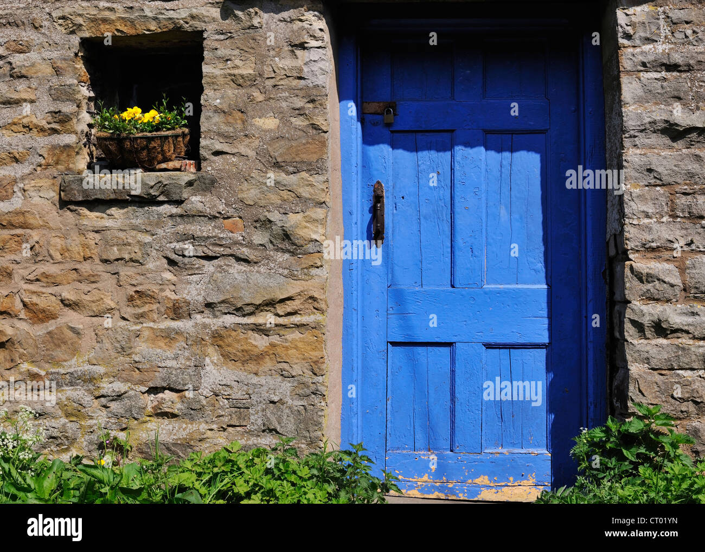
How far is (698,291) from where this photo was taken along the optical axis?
264 cm

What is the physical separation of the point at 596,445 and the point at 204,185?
2182 mm

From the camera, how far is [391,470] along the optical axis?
9.94 feet

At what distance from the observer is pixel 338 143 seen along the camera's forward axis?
3047mm

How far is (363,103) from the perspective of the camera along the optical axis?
3.13 m

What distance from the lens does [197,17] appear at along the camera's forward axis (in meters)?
2.90

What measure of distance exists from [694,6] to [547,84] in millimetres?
707

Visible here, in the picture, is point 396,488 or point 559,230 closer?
point 396,488

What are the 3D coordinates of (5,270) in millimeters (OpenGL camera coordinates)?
(-1713, 28, -2910)

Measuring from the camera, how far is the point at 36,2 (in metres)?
2.96

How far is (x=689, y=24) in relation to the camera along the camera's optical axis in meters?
2.72

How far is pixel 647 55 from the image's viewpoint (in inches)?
107

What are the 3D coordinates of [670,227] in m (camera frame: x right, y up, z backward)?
(1.43, 0.22, -2.66)

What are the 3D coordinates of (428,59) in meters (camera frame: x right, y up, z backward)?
(0.41, 1.15, -3.14)

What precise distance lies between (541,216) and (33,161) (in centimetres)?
258

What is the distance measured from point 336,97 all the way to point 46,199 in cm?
153

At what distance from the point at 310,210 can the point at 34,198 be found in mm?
1379

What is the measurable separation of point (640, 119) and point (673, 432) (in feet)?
4.59

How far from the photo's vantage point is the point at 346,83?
3.10 m

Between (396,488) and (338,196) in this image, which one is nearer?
(396,488)
